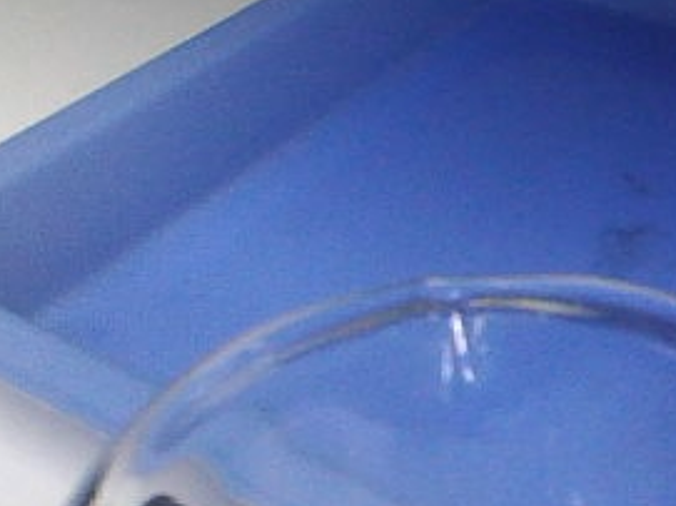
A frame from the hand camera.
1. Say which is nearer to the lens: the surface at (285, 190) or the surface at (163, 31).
It's the surface at (285, 190).
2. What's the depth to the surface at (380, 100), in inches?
Close to 14.2in.
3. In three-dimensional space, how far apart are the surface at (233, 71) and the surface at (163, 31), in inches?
Just about 3.7in.
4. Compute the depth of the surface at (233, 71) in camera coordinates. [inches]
It's 12.8in away.
